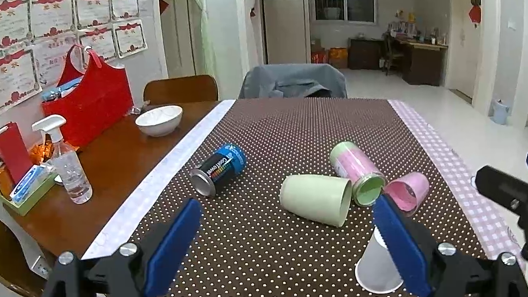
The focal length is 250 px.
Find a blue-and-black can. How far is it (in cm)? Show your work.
Pixel: (225, 165)
Opposite edges: (209, 157), (229, 183)
Apparent size = sqrt((229 - 209)**2 + (183 - 157)**2) = 33 px
True size ~ 6.3 cm
Distance = focal length * true size / apparent size = 250 * 6.3 / 33 = 47.7 cm
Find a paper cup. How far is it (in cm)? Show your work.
Pixel: (315, 197)
Opposite edges: (309, 219), (321, 175)
Apparent size = sqrt((321 - 309)**2 + (219 - 175)**2) = 46 px
True size ~ 7.1 cm
Distance = focal length * true size / apparent size = 250 * 7.1 / 46 = 38.6 cm
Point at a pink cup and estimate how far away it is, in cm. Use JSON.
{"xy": [408, 190], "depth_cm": 36.1}
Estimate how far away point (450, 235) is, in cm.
31.2
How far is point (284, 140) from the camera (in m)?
0.648
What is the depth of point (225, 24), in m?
2.286
